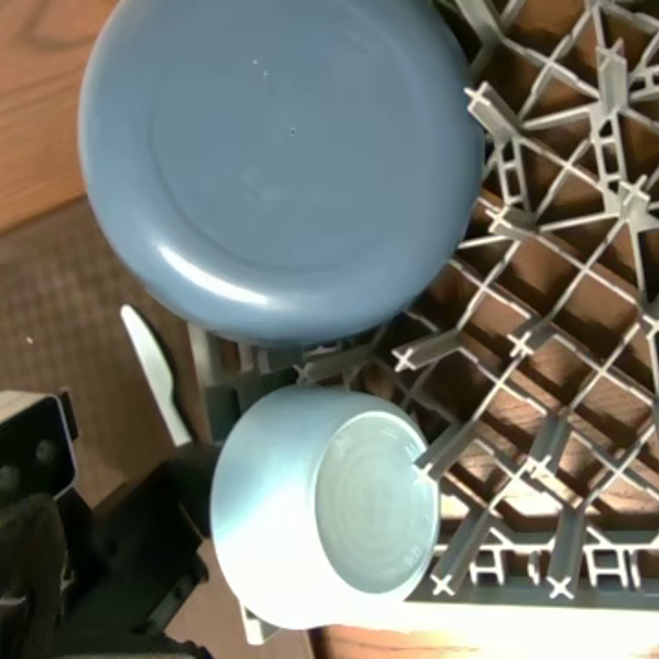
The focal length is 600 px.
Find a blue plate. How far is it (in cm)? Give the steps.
Position in the image: (280, 136)
Opposite edges: (85, 172), (480, 172)
Apparent span = 480 - 85 = 395 px
True span ~ 17.3 cm
Distance = focal length * true span / apparent span = 600 * 17.3 / 395 = 26.3 cm
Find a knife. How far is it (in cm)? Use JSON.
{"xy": [154, 365], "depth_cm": 43.6}
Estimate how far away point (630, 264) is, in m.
0.302
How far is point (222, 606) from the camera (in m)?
0.437
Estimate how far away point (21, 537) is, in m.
0.081
